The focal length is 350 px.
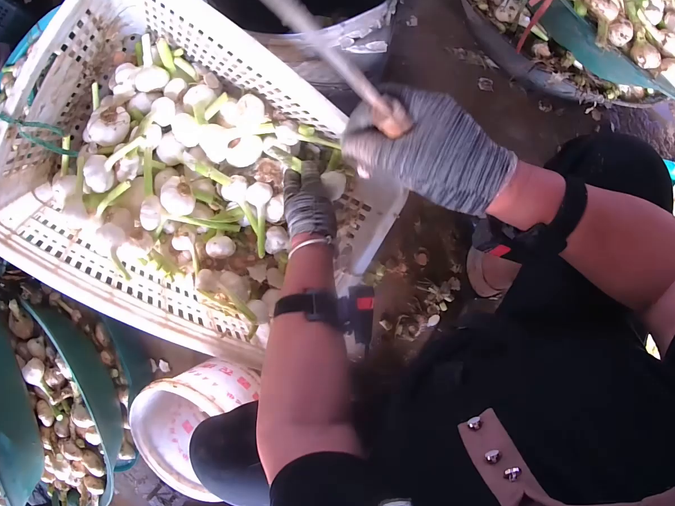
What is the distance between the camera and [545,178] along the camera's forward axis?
0.733 ft

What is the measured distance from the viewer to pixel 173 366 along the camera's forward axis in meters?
0.768

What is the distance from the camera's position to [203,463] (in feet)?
1.092

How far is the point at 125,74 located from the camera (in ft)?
1.367

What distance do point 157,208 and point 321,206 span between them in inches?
9.67

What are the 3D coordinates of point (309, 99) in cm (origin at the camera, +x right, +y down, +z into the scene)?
(-3.9, -18.9, 39.9)

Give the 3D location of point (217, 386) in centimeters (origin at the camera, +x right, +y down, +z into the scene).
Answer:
(-23.2, 24.9, 59.2)

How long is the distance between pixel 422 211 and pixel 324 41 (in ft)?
1.300

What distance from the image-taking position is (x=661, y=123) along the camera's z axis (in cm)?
57.7

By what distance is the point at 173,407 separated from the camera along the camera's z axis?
0.506 meters

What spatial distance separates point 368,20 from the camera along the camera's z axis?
1.170 feet

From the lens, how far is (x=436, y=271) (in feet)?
2.230

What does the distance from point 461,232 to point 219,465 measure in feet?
1.947

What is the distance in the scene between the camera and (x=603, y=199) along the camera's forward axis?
0.707 ft

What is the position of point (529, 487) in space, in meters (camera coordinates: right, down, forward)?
(0.107, 0.141, 0.146)
